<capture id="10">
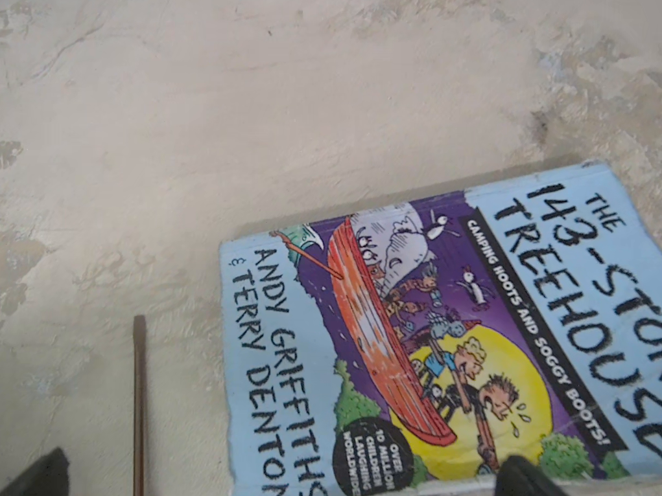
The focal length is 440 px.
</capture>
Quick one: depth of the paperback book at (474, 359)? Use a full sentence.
The paperback book at (474, 359) appears at a camera distance of 19.5cm.
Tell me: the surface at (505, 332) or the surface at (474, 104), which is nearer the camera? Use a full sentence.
Between the surface at (505, 332) and the surface at (474, 104), the one that comes first in depth is the surface at (505, 332).
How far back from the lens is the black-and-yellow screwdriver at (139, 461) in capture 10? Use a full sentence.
Relative to the camera, the black-and-yellow screwdriver at (139, 461) in capture 10 sits at a depth of 21.4cm.
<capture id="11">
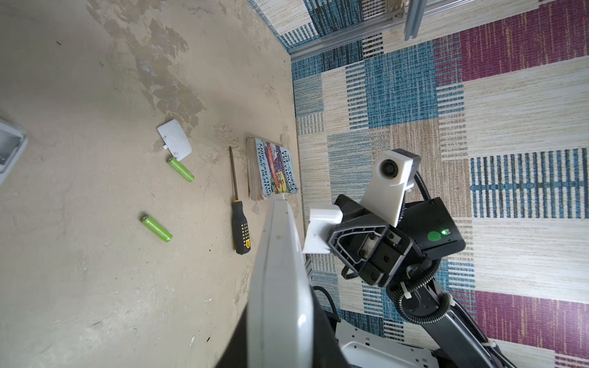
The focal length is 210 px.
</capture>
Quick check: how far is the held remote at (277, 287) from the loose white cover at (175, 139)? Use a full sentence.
The distance of the held remote at (277, 287) from the loose white cover at (175, 139) is about 28.1cm.
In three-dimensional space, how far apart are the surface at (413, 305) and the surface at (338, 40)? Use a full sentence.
The direct distance between the surface at (413, 305) and the surface at (338, 40) works out to 74.1cm.
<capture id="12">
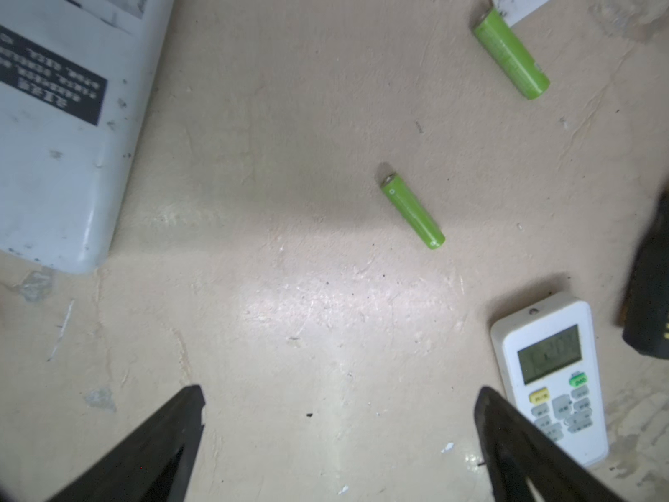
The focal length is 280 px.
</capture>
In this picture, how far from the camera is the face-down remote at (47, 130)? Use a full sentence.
From the look of it, the face-down remote at (47, 130) is 10.7cm from the camera.
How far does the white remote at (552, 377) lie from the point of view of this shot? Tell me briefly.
The white remote at (552, 377) is at a depth of 17.6cm.
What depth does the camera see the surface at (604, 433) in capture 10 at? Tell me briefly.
The depth of the surface at (604, 433) in capture 10 is 17.7cm.
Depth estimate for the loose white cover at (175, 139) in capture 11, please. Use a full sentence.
The loose white cover at (175, 139) in capture 11 has a depth from the camera of 28.5cm.
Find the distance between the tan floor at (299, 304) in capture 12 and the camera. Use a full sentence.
From the look of it, the tan floor at (299, 304) in capture 12 is 15.9cm from the camera.
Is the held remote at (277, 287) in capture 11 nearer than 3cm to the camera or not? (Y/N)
N
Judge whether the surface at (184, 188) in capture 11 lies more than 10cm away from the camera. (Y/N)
Y
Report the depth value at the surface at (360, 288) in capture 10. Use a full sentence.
Measured from the camera, the surface at (360, 288) in capture 10 is 21.3cm away.
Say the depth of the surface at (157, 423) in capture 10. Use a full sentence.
Measured from the camera, the surface at (157, 423) in capture 10 is 22.4cm away.
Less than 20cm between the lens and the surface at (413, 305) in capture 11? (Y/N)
N
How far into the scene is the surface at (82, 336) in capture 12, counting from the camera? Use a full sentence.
Measured from the camera, the surface at (82, 336) in capture 12 is 15.3cm away.
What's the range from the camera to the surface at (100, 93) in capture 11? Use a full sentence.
Looking through the camera, the surface at (100, 93) in capture 11 is about 21.4cm away.
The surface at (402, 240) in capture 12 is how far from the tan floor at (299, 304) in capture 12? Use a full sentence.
Measured in 3D, the distance from the tan floor at (299, 304) in capture 12 to the surface at (402, 240) in capture 12 is 6.6cm.
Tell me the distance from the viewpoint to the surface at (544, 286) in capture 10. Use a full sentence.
From where the picture was taken, the surface at (544, 286) in capture 10 is about 20.6cm away.
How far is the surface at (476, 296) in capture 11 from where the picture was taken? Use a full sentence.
The depth at the surface at (476, 296) in capture 11 is 59.6cm.
